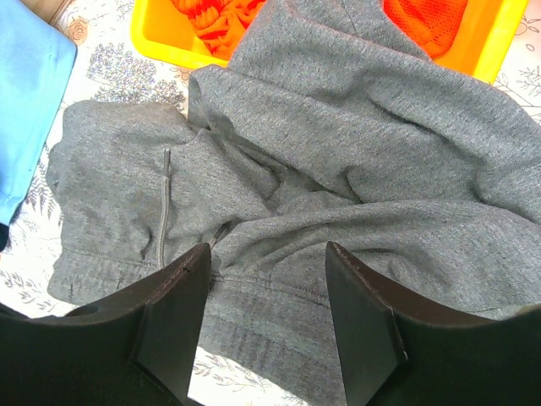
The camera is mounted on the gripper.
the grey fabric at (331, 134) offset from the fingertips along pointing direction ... 70mm
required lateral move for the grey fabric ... right
